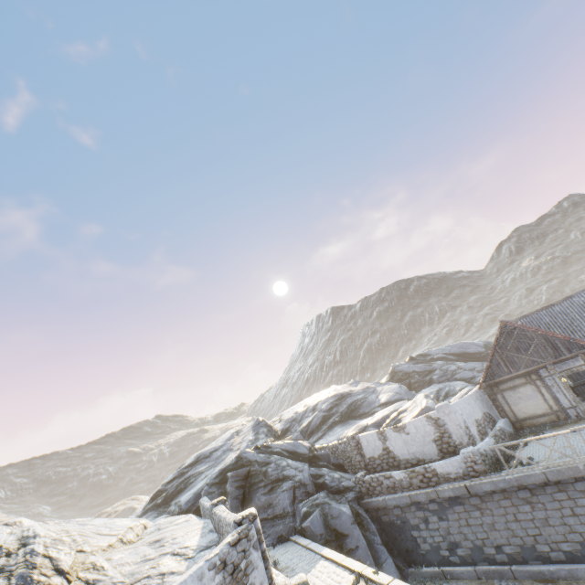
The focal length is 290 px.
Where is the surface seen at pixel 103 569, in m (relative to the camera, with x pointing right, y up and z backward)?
(-7.07, -10.35, -10.95)

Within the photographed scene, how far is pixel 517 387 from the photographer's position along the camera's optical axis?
17141 millimetres

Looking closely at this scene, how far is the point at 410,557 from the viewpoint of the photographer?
14.3 m

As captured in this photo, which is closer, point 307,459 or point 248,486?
point 248,486

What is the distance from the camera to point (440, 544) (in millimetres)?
13633

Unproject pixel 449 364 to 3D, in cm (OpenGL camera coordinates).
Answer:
(1872, -857, -3494)

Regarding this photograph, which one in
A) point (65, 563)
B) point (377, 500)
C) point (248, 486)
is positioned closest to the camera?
point (65, 563)

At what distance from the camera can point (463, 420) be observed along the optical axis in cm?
1541

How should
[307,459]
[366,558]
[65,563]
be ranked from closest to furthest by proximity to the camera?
[65,563], [366,558], [307,459]

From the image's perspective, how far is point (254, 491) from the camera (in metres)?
17.3

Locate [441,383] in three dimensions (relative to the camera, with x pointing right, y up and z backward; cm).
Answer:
(1563, -957, -3078)

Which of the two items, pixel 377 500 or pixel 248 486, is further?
pixel 248 486

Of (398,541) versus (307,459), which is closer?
(398,541)

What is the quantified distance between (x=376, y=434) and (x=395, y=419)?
18.5 ft

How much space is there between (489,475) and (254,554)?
11055 millimetres

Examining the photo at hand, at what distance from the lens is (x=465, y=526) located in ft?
43.1

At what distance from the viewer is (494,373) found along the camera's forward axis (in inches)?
698

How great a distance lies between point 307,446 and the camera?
66.0ft

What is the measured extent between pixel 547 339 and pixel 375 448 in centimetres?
1145

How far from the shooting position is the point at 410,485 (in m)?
15.1

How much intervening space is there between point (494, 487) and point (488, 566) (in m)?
3.15

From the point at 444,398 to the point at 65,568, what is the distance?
92.5 feet

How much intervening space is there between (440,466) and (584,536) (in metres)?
5.02
